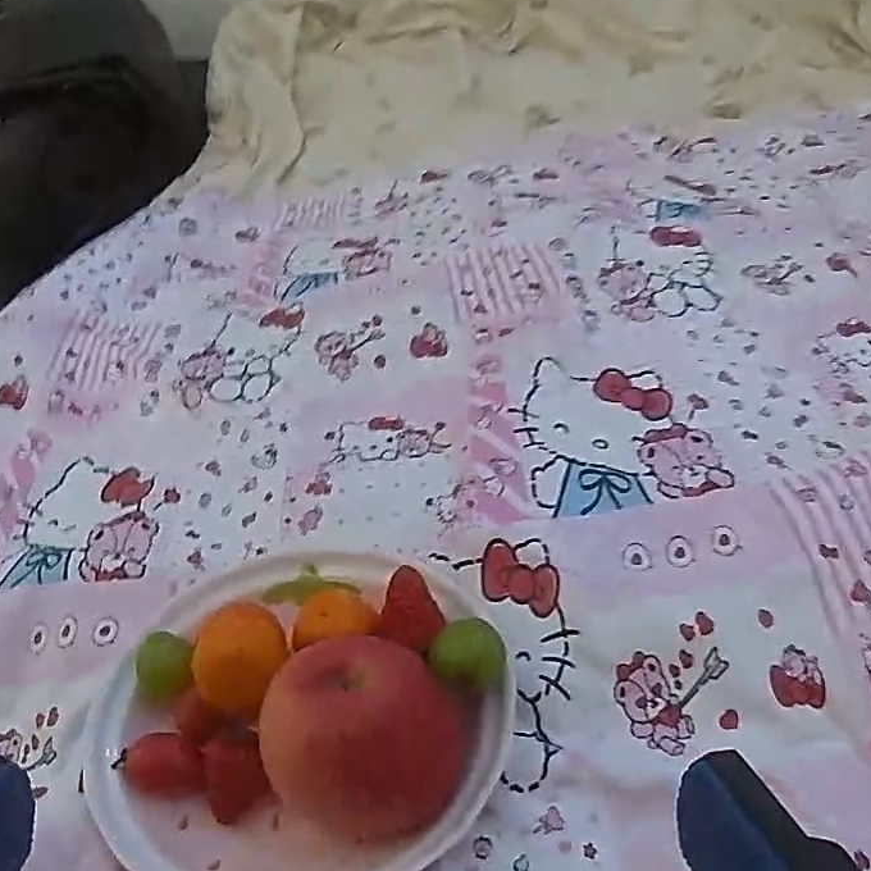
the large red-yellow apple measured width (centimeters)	8.3
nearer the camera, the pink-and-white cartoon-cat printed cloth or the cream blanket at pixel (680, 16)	pink-and-white cartoon-cat printed cloth
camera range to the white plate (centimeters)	31.3
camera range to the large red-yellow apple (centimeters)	28.5
